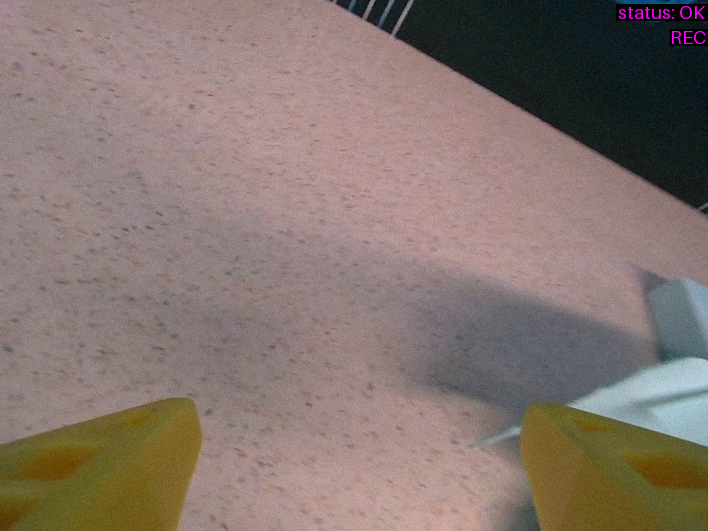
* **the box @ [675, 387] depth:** 18.8 cm.
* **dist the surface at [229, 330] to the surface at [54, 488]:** 18.7 cm.
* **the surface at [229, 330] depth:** 24.3 cm.
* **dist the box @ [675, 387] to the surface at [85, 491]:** 22.2 cm.
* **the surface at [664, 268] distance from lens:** 49.0 cm.
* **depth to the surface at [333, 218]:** 31.7 cm.
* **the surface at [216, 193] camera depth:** 28.5 cm.
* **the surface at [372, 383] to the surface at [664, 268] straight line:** 41.8 cm.
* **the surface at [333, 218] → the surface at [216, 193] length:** 8.4 cm.
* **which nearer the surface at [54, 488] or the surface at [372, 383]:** The surface at [54, 488].
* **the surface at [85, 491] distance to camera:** 5.8 cm.
